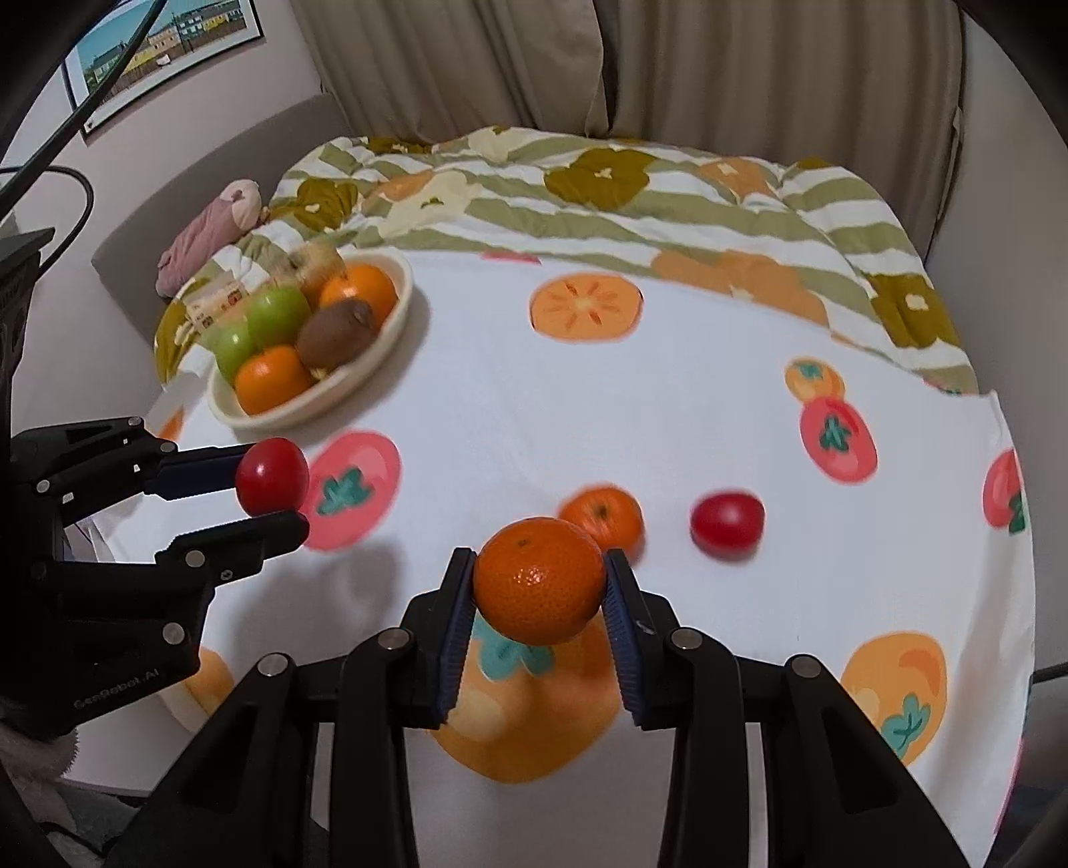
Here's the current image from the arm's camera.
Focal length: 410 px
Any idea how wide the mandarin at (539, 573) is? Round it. 4 centimeters
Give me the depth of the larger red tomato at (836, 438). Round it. 20 centimeters
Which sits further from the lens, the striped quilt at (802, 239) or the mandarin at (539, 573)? the striped quilt
